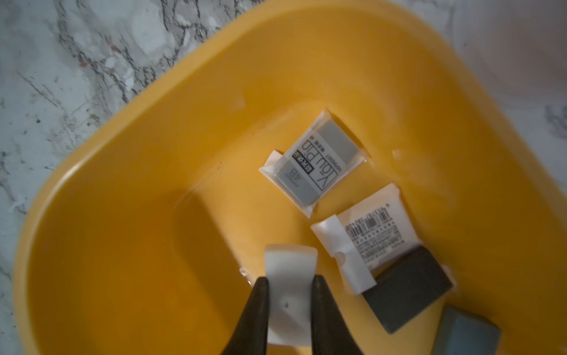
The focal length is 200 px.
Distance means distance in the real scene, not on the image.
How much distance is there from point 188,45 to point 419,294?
0.20 m

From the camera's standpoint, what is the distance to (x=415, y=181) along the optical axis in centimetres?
10.6

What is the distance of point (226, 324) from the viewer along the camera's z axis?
0.12m

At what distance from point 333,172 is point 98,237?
0.374ft

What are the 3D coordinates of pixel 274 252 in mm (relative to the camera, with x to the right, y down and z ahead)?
(-5, 33, 93)

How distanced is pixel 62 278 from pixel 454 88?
0.497ft

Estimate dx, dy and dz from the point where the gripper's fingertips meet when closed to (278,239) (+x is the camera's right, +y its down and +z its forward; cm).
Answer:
(-0.4, -1.4, 2.7)

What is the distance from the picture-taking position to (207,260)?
0.12m

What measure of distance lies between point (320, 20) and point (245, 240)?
0.11 m

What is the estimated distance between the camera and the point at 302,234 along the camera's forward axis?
0.12 m

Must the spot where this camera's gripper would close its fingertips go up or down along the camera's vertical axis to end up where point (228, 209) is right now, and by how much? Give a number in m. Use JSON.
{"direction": "up", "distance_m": 0.031}

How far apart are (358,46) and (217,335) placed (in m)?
0.16

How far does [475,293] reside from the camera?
0.11 metres

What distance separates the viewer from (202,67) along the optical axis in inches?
2.47

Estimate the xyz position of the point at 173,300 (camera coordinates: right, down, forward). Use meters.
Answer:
(-0.062, 0.064, 0.110)

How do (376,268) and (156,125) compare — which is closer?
(156,125)

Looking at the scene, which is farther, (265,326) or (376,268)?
(376,268)

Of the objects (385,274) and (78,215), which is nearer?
(78,215)

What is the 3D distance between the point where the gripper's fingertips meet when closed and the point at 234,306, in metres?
0.05

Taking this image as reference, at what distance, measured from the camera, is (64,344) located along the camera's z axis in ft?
0.23

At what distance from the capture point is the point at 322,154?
11.3 centimetres

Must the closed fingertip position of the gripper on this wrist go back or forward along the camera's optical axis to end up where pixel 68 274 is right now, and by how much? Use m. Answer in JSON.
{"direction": "back", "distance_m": 0.020}

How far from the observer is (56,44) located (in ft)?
0.45

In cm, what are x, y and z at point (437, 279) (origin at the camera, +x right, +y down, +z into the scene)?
(8.6, 5.4, 11.2)

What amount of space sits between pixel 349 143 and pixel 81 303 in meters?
0.14
